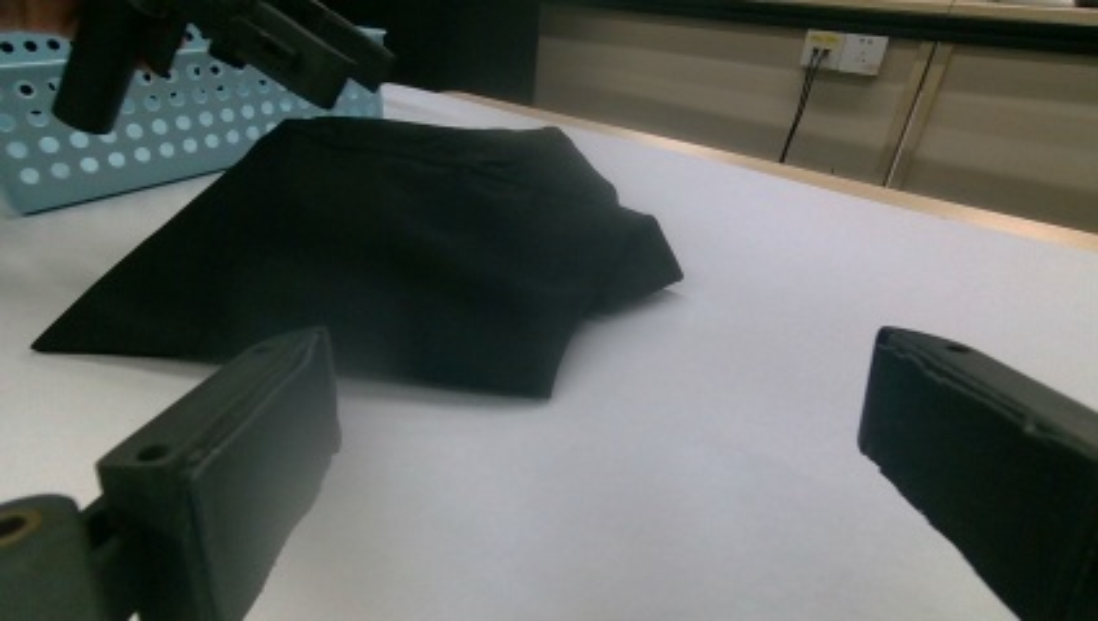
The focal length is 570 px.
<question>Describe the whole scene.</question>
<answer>A dark piece of fabric lies on a white surface, with a light blue perforated basket behind it on the left. Two dark gripper jaws frame the view from below, and another dark mechanical device reaches in at the top left. In the background is a beige panelled surface with electrical outlets and a plugged-in cable.</answer>
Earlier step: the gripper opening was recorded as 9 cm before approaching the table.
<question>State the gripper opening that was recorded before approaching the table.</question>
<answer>The recorded gripper opening was 9 cm.</answer>
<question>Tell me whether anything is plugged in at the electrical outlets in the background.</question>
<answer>Yes, a dark cable is.</answer>
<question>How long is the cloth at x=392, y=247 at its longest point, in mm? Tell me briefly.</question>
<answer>In real life, the cloth at x=392, y=247 is about 239 mm long.</answer>
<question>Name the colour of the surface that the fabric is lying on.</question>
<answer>White</answer>
